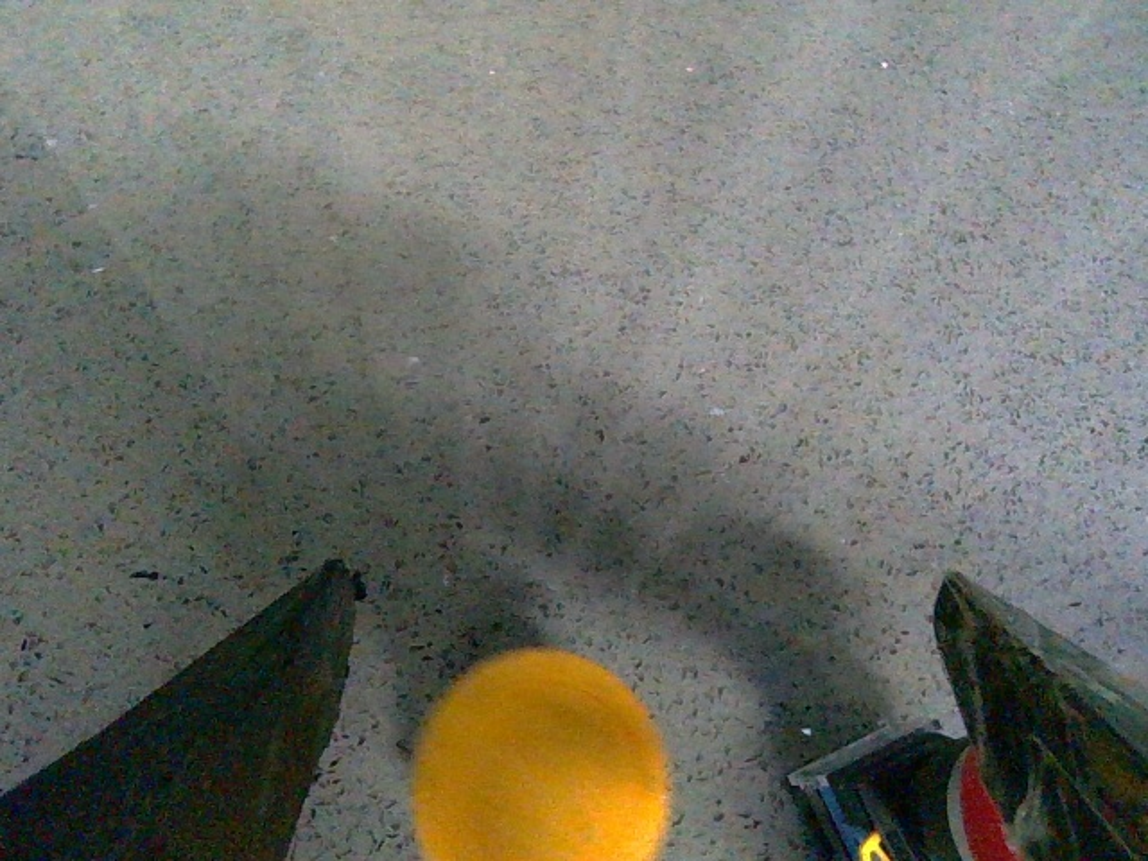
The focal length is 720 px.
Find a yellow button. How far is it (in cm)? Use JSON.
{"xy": [540, 754], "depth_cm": 10.1}
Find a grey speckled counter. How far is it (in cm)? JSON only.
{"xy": [718, 214], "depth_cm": 26.1}
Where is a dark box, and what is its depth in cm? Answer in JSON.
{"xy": [890, 799], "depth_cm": 14.0}
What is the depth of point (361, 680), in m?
0.17
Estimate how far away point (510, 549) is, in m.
0.19
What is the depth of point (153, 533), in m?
0.18
